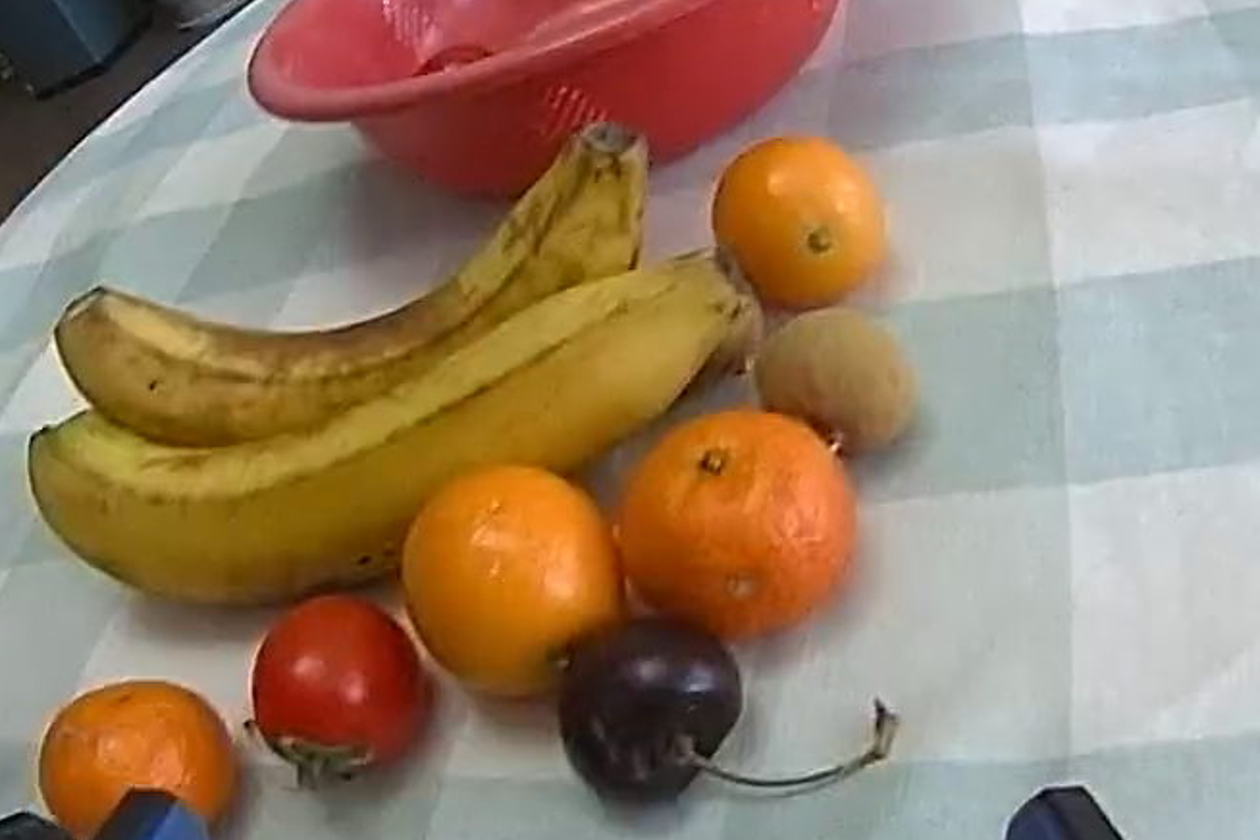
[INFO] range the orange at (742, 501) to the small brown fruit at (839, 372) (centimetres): 3.6
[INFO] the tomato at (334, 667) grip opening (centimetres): 3.1
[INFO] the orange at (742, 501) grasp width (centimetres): 3.8
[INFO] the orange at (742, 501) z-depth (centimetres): 18.3
